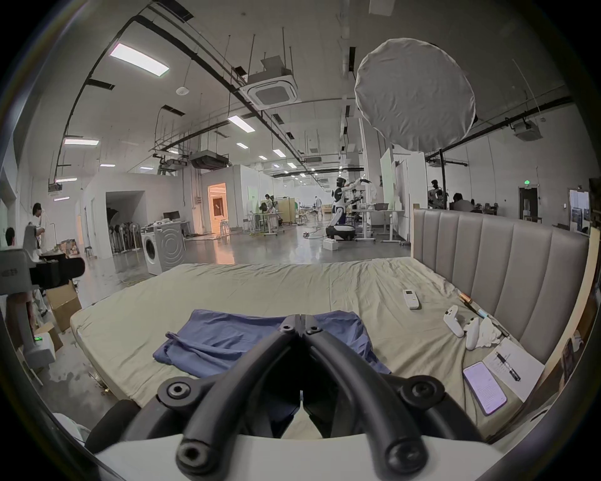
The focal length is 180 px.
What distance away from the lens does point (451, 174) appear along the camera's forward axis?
608.9 cm

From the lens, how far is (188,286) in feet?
2.978

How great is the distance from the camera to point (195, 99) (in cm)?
418.8

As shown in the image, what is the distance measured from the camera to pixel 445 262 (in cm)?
70.1

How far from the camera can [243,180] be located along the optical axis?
721.5cm

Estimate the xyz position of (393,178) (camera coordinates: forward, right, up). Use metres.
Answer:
(3.532, 2.109, 1.415)

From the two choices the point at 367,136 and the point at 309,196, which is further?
the point at 309,196

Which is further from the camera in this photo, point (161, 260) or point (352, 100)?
point (352, 100)

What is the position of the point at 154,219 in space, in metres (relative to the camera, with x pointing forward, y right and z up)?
(5.629, -5.974, 0.883)

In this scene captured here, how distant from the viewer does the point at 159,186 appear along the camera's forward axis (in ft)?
19.146

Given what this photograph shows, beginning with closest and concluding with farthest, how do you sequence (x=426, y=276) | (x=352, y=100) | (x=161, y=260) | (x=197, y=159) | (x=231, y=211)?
(x=426, y=276)
(x=161, y=260)
(x=352, y=100)
(x=197, y=159)
(x=231, y=211)

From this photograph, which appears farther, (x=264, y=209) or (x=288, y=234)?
(x=264, y=209)

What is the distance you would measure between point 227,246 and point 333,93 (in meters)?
6.454

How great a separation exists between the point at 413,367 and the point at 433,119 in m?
1.323

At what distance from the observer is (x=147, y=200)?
209.43 inches

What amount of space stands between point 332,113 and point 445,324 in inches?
325.69

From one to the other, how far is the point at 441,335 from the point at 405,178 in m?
3.672

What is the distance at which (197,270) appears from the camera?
1212 millimetres

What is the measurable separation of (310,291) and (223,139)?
8.610 meters

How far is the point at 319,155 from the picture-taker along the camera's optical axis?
8013 mm

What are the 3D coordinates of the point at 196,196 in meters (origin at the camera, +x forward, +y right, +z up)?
(7.138, -4.805, 2.019)

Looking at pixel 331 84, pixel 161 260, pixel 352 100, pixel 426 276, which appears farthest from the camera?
pixel 352 100

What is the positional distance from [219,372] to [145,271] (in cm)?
357.1
